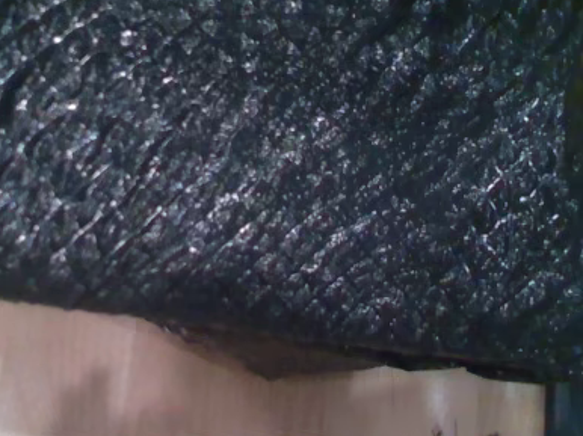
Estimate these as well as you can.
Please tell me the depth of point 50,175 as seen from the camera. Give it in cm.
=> 22.4 cm
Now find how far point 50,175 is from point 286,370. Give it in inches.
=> 4.4 in
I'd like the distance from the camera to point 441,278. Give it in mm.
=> 240 mm
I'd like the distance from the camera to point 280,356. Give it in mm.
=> 282 mm
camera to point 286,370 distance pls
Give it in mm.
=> 298 mm
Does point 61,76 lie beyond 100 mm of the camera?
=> Yep
